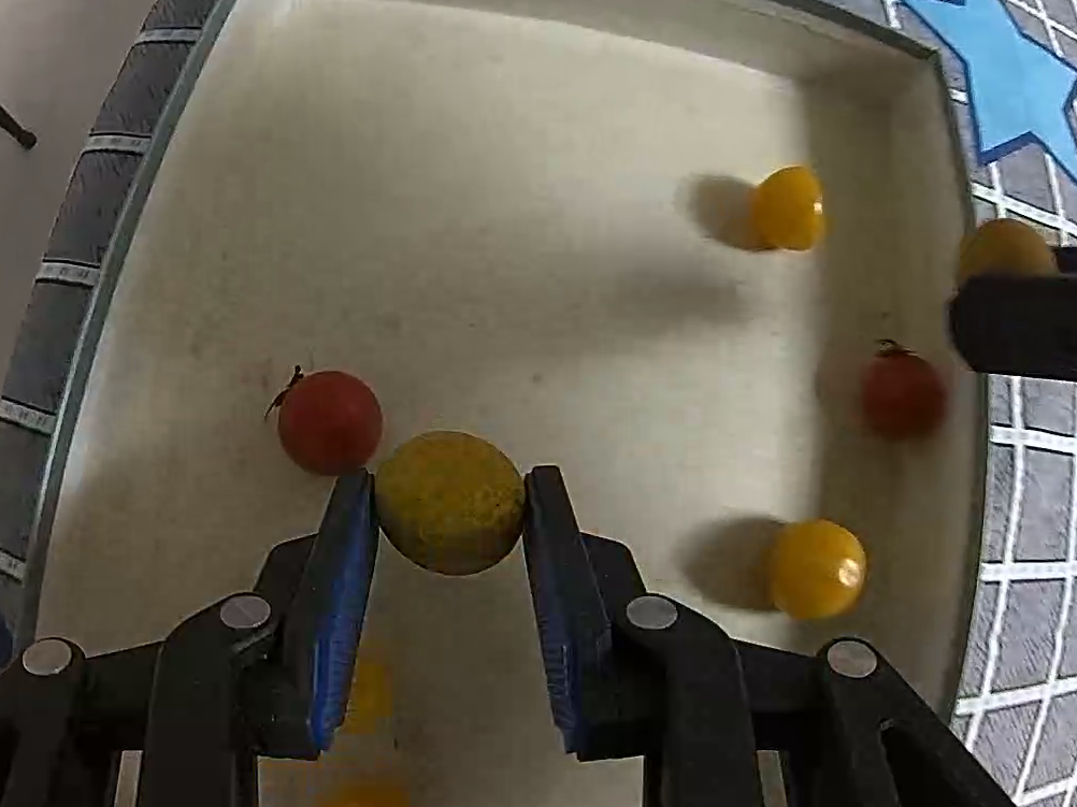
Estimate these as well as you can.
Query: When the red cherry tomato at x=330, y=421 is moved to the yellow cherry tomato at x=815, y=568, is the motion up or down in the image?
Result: Down.
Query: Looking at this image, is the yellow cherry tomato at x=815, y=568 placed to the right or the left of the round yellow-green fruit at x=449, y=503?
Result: Right.
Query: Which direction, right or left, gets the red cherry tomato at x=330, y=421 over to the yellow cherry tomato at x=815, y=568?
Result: Right.
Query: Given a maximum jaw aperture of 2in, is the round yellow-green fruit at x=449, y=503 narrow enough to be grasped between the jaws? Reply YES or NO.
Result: YES.
